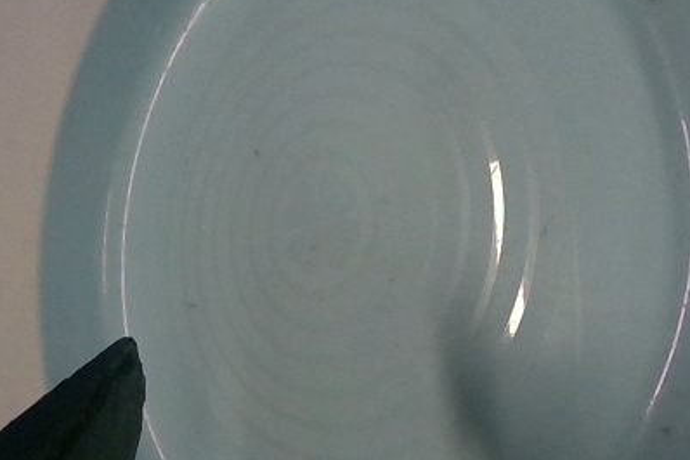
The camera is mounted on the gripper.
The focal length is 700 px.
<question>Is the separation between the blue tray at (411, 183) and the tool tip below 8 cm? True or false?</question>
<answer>true</answer>
